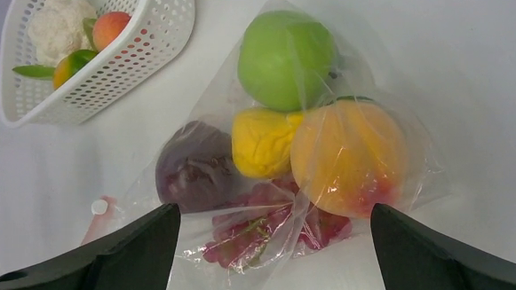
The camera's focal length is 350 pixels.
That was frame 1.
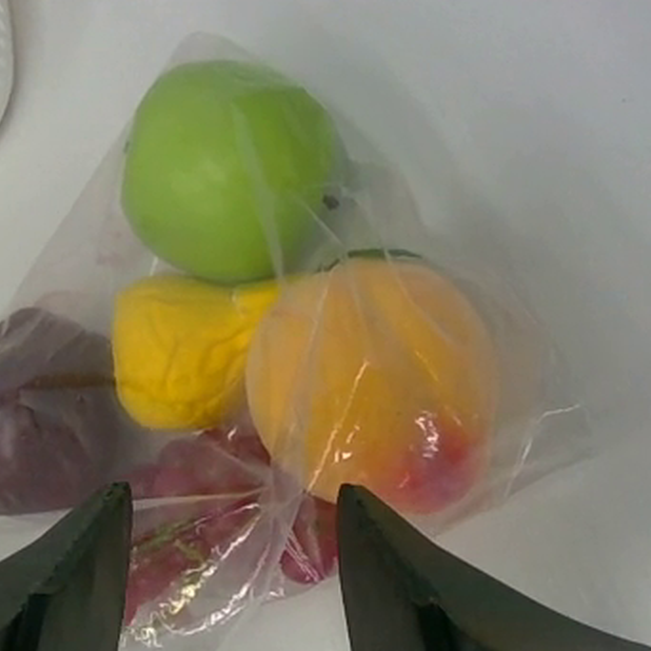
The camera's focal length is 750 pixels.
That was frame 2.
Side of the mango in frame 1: right.
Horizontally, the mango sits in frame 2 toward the left.
